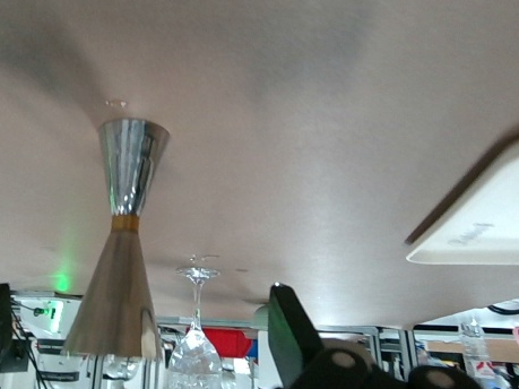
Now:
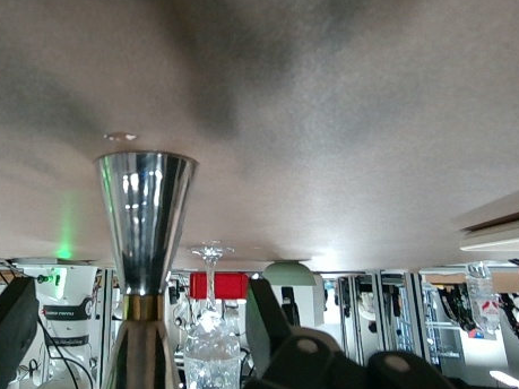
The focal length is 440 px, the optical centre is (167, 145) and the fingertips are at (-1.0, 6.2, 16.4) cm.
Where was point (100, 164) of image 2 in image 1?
[101, 132]
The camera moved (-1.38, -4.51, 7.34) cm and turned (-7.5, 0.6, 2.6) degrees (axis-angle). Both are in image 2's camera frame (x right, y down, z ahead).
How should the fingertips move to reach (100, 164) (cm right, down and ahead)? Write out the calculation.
Same point in image 1: (101, 132)
Lens distortion: small
Corrected for the turn = (101, 132) rotated by (7.5, -0.6, -2.6) degrees = (94, 77)
Parallax in y = 77 − 164 = -87 px
Pixels from centre = 77 − 145 = -68 px
Depth = (focal length × move down − pixels from centre × move ahead) / parallax = (440 × (-4.51) − (-68) × 7.34) / (-87) = (-1984.4 − (-499.12)) / (-87) = -1485.28 / (-87) = 17.1 cm
Right of the camera = (x − centre x) × depth / focal length = (100 − 167) × 17.1 / 440 = -2.6 cm
Down from the camera = (y − centre y) × depth / focal length = (164 − 145) × 17.1 / 440 = 0.7 cm
From the fingertips = (right, down, depth) − fingertips = (-2.6, 0.7, 17.1) − (-1.0, 6.2, 16.4) = (-1.6, -5.5, 0.7) cm
Between the fingers? no
